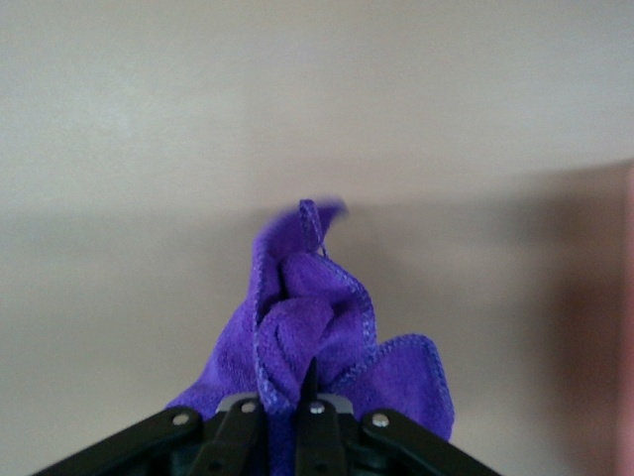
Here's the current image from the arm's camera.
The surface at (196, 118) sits 23.7 cm from the camera.
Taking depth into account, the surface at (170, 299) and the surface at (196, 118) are 12.2 cm apart.
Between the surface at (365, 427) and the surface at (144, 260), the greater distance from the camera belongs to the surface at (144, 260).
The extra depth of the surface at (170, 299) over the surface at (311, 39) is 3.7 cm.
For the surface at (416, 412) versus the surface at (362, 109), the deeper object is the surface at (362, 109).
